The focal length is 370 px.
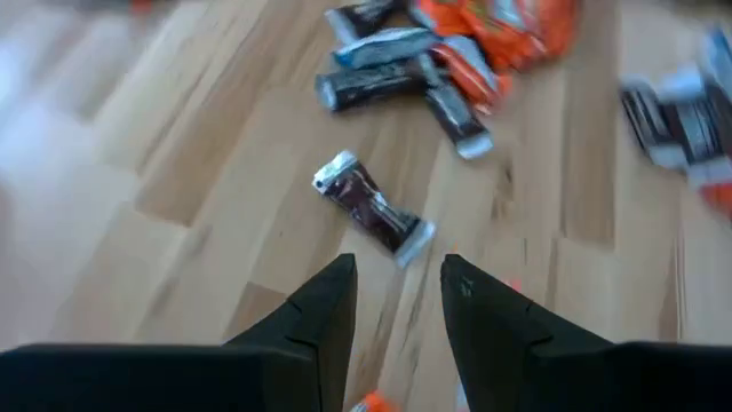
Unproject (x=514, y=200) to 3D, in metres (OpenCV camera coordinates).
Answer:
(0.101, -0.006, 0.256)

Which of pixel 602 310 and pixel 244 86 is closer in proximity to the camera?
pixel 602 310

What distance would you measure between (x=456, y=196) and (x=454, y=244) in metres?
0.03

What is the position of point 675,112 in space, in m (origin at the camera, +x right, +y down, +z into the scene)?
(0.237, -0.074, 0.283)

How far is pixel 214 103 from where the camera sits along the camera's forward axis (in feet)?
0.84

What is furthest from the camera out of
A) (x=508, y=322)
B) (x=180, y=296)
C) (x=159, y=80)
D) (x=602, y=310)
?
(x=159, y=80)

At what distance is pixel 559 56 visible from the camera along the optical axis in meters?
0.31

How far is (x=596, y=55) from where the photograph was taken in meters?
0.32

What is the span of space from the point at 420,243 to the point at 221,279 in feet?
0.39

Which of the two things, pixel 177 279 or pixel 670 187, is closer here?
pixel 177 279

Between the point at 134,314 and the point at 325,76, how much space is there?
0.19m

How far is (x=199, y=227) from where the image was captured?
223 millimetres

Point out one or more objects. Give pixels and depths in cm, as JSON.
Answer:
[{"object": "single dark brown candy", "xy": [372, 208], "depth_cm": 22.6}]

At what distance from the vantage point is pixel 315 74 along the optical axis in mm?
275

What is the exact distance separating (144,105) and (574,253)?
306 mm

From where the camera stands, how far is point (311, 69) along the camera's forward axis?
0.28m

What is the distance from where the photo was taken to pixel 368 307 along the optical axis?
21.8 cm

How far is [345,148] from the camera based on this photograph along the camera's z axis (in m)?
0.26
